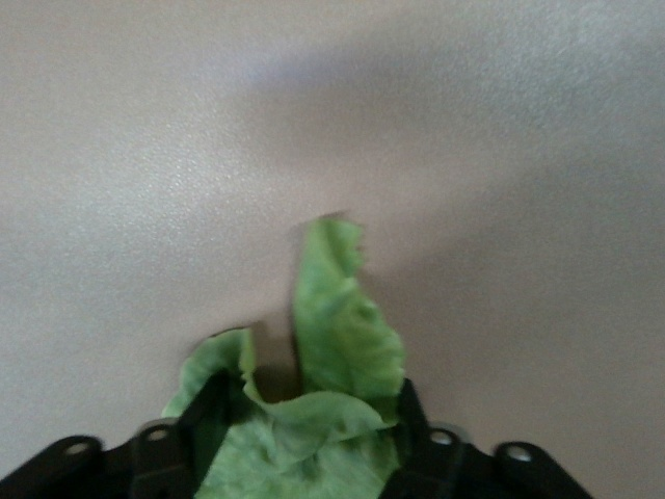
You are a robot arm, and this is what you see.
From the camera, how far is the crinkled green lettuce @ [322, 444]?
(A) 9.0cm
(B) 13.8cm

(B) 13.8cm

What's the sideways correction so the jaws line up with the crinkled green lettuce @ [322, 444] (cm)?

Right: 0.6cm

